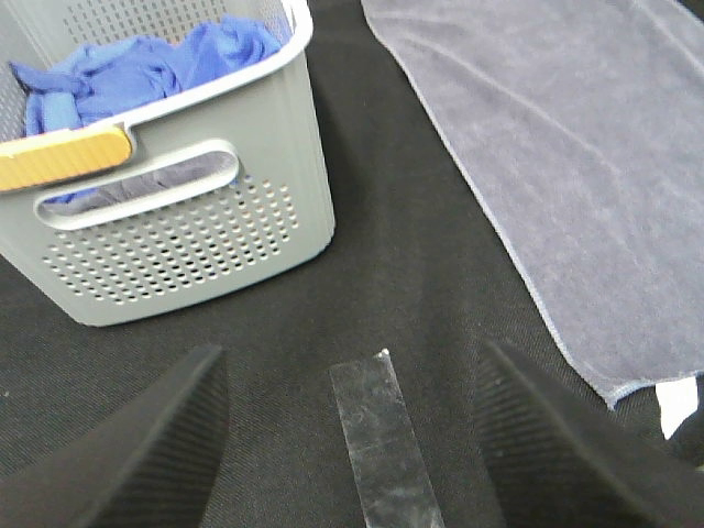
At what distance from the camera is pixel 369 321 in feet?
1.359

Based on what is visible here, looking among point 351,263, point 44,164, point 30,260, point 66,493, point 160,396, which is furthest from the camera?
point 351,263

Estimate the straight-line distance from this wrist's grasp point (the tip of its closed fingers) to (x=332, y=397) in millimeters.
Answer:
271

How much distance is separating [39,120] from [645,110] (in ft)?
1.854

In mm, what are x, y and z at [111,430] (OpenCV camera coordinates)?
(-36, 28, 82)

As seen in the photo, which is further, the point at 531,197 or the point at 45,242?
the point at 531,197

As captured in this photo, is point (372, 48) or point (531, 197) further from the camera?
point (372, 48)

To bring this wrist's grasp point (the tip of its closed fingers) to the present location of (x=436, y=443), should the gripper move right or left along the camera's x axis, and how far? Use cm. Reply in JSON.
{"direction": "right", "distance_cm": 5.6}

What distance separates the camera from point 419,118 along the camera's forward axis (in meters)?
0.557

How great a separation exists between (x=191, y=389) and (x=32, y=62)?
1.909 feet

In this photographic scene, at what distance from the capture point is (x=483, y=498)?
0.329 m

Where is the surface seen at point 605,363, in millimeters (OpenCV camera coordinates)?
(173, 84, 370)

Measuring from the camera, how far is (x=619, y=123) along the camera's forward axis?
0.514m

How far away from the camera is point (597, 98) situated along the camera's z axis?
54.0 centimetres

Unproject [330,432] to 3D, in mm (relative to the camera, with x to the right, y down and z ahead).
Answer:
(-13, 129, 365)

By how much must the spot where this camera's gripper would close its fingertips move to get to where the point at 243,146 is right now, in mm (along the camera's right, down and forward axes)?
(-66, -90, 218)

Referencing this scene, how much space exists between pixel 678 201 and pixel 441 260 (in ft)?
0.653

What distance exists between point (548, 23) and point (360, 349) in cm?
46.0

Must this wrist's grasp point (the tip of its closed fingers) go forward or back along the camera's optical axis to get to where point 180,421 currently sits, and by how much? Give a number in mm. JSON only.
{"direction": "back", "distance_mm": 31}

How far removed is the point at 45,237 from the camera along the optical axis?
1.130ft

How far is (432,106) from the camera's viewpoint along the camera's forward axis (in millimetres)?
565

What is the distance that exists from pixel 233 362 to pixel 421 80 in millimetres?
365

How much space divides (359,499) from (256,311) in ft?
0.531

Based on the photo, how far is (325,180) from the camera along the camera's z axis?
1.385 feet

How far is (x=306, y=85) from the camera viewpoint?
1.139 feet

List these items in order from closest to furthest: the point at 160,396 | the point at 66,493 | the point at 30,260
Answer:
1. the point at 66,493
2. the point at 160,396
3. the point at 30,260

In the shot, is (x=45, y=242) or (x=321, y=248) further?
(x=321, y=248)
